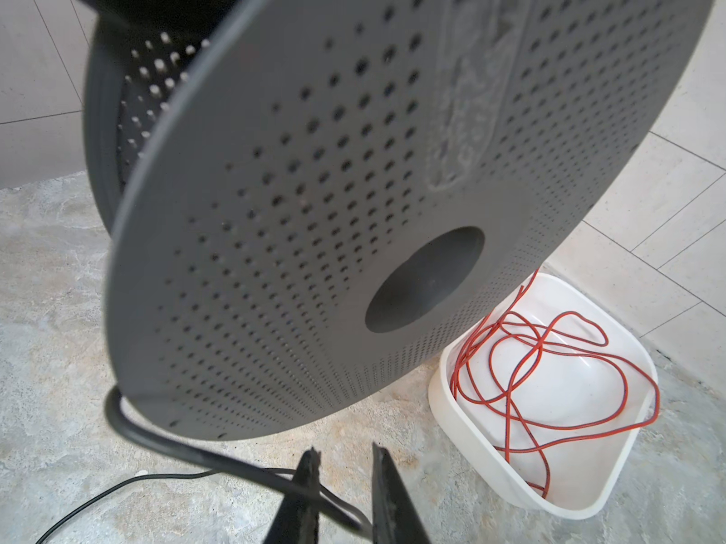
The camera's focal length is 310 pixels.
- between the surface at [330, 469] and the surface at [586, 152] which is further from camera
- The surface at [330, 469], I'd say.
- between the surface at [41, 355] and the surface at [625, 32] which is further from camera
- The surface at [41, 355], I'd say.
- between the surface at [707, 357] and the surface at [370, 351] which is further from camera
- The surface at [707, 357], I'd say.
